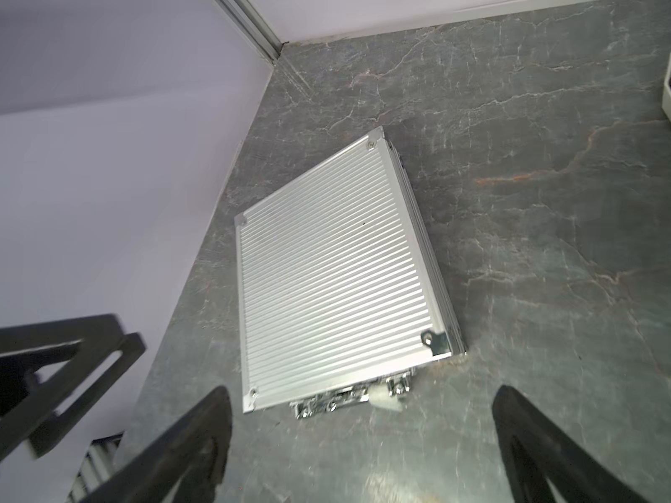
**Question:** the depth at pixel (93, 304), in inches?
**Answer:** 18

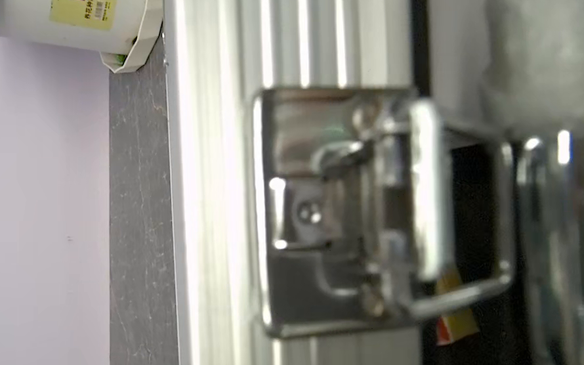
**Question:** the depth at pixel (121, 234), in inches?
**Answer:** 19

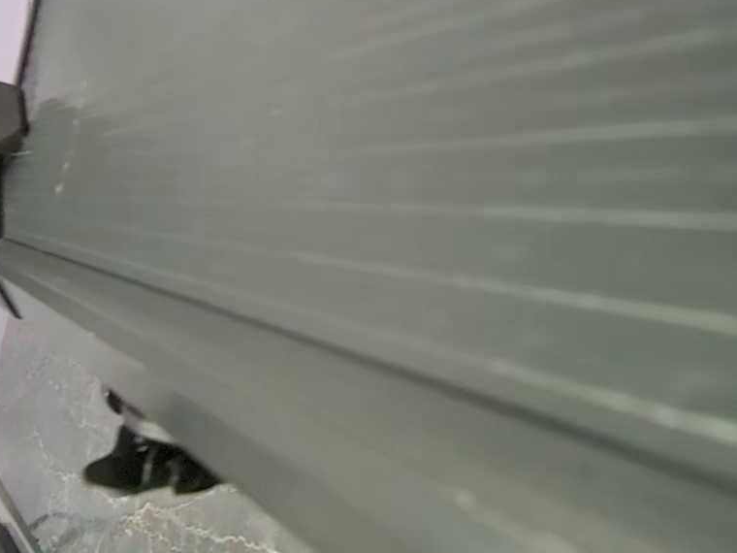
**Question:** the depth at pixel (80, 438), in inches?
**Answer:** 16

